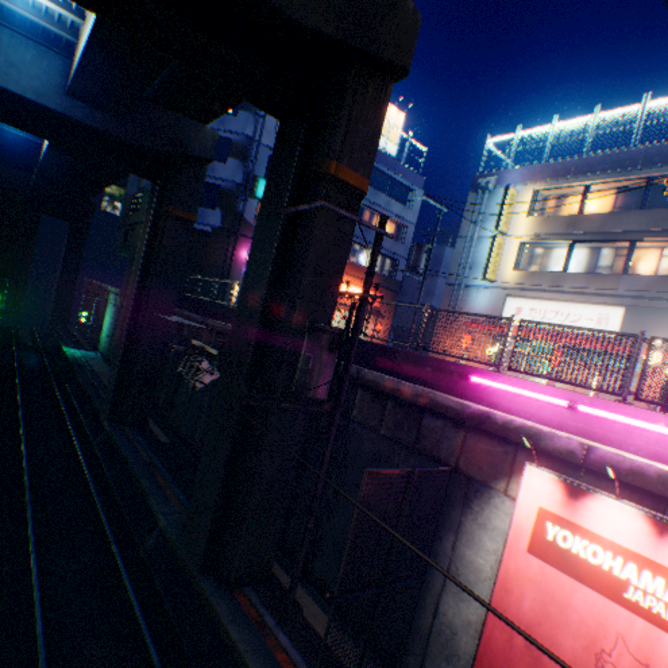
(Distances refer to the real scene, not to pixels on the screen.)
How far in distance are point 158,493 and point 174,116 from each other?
16717 millimetres

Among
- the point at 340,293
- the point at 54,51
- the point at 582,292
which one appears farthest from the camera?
the point at 582,292

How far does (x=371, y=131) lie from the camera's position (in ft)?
37.4

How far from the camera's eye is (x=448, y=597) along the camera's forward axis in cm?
847

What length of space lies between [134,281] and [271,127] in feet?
45.6

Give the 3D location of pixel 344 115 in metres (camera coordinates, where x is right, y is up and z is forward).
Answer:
(0.29, 5.34, 10.91)

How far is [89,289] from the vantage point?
170 feet

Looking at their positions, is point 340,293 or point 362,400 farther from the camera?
point 362,400

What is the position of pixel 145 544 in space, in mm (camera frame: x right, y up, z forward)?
(-6103, -6854, 13923)

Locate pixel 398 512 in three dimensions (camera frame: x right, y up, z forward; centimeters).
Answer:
(126, -344, 809)

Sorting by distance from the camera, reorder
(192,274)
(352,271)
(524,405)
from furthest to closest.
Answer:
(352,271) > (192,274) > (524,405)

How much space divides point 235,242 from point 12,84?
1292 cm

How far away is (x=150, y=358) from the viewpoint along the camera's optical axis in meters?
22.4

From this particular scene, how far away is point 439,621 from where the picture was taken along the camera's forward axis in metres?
8.50

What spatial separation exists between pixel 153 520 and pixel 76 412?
1574 cm

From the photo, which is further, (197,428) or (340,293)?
(197,428)

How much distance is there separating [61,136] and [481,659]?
23833mm

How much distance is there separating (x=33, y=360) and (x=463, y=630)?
132 ft

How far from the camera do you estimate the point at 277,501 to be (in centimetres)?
1148

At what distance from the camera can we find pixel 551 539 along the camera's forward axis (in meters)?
6.55

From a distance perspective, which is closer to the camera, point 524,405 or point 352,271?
point 524,405

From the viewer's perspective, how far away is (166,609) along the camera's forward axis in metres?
11.5

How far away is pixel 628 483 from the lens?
21.1 ft
